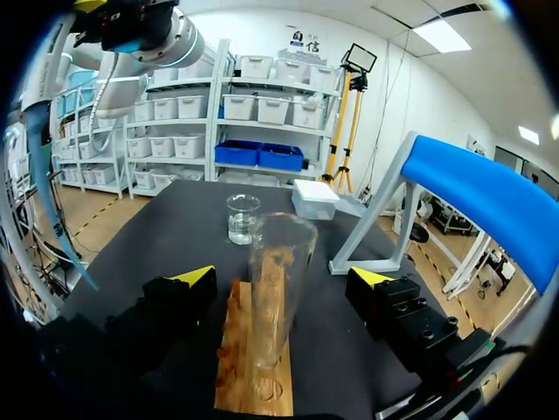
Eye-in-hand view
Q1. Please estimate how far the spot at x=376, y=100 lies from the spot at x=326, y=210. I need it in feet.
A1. 7.6 ft

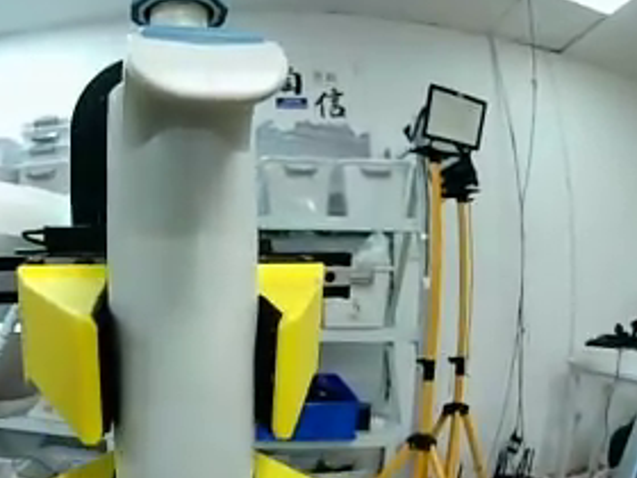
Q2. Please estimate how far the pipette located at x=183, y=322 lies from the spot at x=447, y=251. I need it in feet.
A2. 8.1 ft

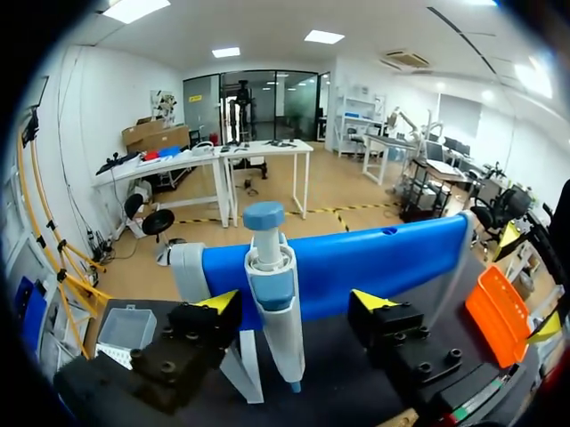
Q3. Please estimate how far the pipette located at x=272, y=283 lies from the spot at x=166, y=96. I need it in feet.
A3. 16.0 ft

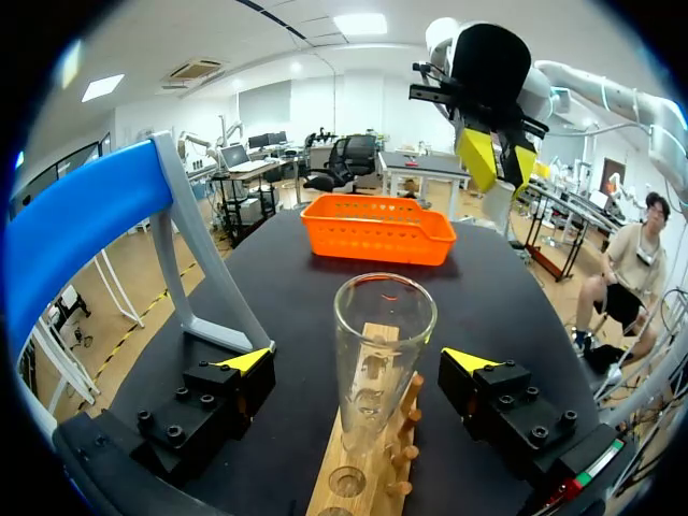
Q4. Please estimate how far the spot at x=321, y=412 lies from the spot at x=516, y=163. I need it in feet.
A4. 0.9 ft

